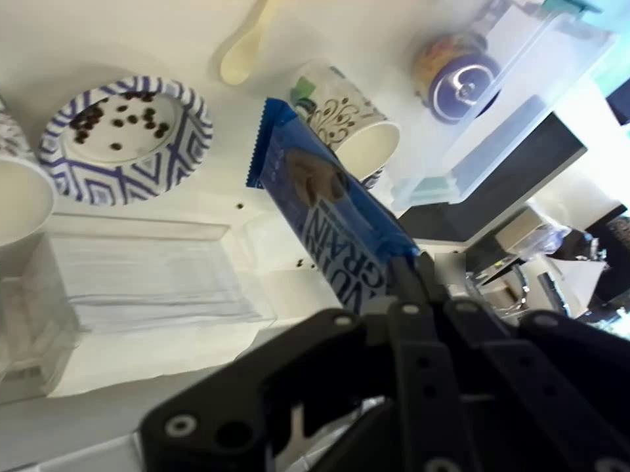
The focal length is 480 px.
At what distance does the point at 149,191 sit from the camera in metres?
0.49

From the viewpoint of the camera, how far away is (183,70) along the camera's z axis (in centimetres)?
42.9

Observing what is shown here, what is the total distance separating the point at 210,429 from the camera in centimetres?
8.5

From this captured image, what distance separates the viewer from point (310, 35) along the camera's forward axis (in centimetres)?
46.9

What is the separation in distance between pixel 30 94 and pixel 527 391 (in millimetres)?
412

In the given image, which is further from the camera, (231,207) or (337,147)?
(231,207)

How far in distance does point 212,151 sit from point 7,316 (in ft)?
0.92

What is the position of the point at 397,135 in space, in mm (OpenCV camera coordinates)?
(88, -107, 511)

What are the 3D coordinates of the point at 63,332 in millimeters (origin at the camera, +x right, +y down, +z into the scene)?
(-237, 92, 458)

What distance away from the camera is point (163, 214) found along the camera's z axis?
0.58 meters

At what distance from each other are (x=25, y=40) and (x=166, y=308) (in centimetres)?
29.3

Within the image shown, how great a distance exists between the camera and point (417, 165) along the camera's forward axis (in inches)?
29.29

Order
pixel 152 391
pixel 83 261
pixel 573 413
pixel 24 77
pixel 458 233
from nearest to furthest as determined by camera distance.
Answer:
pixel 573 413
pixel 24 77
pixel 83 261
pixel 152 391
pixel 458 233

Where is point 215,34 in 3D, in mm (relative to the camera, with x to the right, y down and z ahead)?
(-85, -173, 415)

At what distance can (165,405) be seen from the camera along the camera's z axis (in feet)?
0.30

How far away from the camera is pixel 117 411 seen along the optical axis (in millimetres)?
591

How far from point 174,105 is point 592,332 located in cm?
41.3

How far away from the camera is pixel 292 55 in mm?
478

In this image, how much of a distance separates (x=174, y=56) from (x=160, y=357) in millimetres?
329

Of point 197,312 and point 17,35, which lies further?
point 197,312

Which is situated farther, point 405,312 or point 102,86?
point 102,86

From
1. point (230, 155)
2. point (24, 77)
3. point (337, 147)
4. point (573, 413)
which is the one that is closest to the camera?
point (573, 413)

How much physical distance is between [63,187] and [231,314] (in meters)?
0.25
